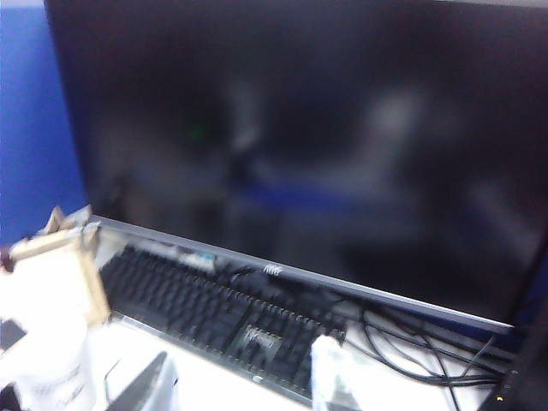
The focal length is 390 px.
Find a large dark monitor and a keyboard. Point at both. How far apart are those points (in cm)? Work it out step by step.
Large dark monitor: at (356, 141), depth ~ 43.6 cm
Keyboard: at (246, 329), depth ~ 58.5 cm
Gap across the image ~ 29.1 cm
Depth gap = 58.5 - 43.6 = 14.9 cm
Total distance = sqrt(gap across the image**2 + depth gap**2) = sqrt(29.1**2 + 14.9**2) = 32.7 cm
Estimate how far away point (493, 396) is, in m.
0.539
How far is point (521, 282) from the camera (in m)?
0.452
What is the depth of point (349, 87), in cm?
41.2
